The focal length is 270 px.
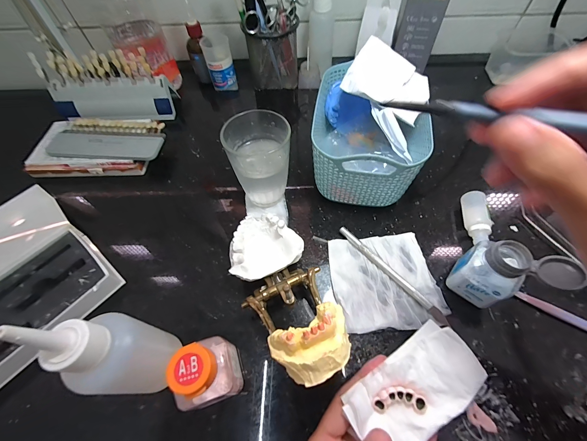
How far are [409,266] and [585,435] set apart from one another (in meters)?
0.172

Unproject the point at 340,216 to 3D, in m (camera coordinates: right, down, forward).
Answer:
(0.056, -0.005, 0.320)

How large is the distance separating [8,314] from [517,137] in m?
0.399

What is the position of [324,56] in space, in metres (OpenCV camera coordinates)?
(0.052, -0.278, 0.457)

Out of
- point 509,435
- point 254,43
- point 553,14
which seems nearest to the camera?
point 509,435

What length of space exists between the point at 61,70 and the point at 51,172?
0.151 metres

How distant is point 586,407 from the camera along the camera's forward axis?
0.711 feet

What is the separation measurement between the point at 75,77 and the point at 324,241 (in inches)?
16.75

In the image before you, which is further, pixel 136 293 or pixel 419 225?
pixel 419 225

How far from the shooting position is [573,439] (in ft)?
0.674

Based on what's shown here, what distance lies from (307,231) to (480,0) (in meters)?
0.566

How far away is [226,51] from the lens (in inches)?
17.28

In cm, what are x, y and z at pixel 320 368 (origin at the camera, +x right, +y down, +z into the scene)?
(1.8, 9.5, 17.4)

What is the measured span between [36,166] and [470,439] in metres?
0.550

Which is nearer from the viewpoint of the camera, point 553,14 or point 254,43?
point 254,43

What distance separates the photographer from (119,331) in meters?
0.172

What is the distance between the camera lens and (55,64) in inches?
14.80

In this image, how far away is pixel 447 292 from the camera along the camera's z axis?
268mm

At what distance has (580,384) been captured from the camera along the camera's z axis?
0.225 meters

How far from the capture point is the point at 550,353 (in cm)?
23.8

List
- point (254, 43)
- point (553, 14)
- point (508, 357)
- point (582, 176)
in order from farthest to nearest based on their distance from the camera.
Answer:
point (553, 14) → point (254, 43) → point (508, 357) → point (582, 176)

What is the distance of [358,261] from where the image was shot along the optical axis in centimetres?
28.8

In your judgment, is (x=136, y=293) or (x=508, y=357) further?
(x=136, y=293)
